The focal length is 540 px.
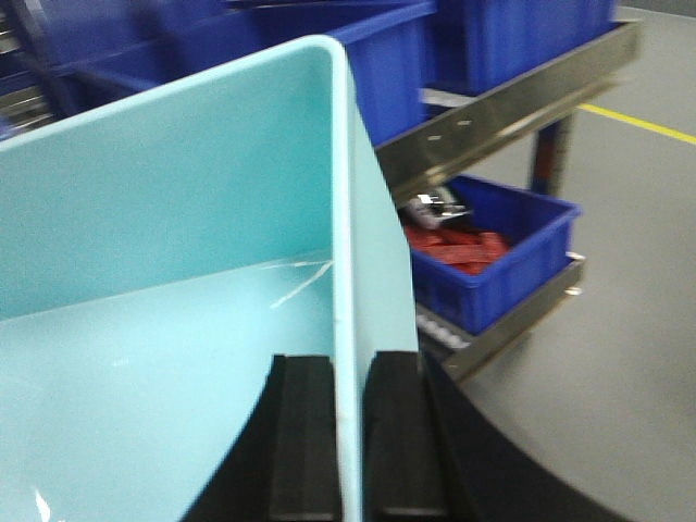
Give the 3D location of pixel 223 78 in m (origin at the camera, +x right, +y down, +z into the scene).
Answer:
(-0.040, -0.054, 0.176)

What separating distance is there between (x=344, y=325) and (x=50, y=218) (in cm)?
16.4

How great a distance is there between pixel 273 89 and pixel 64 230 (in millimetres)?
115

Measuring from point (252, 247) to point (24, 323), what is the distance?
0.448ft

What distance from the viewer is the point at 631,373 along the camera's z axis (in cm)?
141.5

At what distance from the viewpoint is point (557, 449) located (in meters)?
1.28

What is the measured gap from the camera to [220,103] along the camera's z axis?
0.18m

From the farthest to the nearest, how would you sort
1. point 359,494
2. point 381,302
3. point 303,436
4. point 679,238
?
point 679,238 > point 381,302 > point 303,436 > point 359,494

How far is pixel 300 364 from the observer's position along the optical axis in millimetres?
110

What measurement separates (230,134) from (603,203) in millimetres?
2115

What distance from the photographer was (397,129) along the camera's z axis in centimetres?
76.2

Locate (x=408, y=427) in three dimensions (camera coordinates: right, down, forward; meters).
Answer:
(0.010, 0.030, 0.086)

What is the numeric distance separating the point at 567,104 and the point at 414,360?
3.140 ft

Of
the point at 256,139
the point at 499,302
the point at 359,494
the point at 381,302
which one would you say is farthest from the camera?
the point at 499,302

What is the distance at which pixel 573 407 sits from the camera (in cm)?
136.1

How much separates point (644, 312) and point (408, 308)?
5.392 feet

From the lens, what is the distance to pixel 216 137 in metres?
0.20

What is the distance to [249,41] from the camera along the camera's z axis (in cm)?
104.9

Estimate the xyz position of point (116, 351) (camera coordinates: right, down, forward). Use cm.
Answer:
(-10.2, 4.8, 24.0)

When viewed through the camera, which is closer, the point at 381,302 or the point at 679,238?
the point at 381,302

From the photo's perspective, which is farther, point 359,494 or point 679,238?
point 679,238

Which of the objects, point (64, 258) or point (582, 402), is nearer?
point (64, 258)

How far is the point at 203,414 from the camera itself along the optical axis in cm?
21.3
